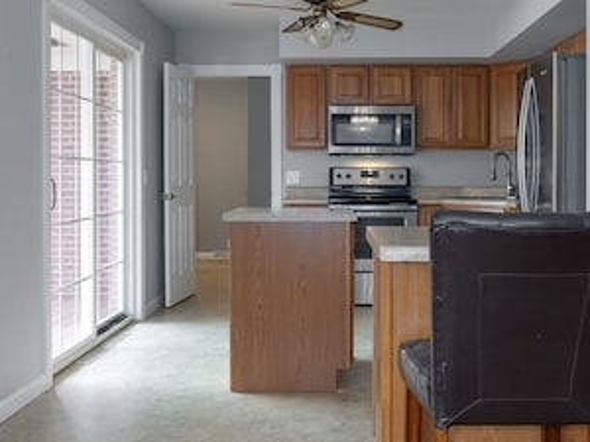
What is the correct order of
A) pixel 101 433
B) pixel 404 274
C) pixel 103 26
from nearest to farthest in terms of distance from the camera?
pixel 404 274, pixel 101 433, pixel 103 26

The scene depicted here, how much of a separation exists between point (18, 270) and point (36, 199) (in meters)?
0.38

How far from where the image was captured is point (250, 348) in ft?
13.5

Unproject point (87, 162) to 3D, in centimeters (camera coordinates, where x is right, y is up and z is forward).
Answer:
(-128, 37, 512)

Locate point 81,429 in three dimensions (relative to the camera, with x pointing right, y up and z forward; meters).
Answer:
(-0.89, -0.87, 3.53)

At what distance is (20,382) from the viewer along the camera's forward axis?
12.7ft

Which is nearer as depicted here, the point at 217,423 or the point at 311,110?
the point at 217,423

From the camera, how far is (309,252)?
4049 millimetres

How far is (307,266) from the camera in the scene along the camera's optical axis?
13.3 ft

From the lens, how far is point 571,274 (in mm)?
1732

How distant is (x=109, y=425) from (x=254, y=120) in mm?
6089

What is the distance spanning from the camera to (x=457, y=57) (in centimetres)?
638

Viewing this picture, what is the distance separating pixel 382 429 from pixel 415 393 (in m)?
0.42

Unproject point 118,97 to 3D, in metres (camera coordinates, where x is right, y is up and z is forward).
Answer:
(-1.24, 0.88, 5.82)

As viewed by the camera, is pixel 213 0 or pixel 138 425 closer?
pixel 138 425

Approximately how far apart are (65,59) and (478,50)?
3.21 m

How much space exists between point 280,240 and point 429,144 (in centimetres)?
301

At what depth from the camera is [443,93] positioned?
672 cm

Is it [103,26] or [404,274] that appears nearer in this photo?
[404,274]

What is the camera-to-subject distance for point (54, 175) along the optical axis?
4.53 m

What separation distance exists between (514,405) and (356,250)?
4.56 metres

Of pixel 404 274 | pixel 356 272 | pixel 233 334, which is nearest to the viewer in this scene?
pixel 404 274

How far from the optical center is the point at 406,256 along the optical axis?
2212 millimetres
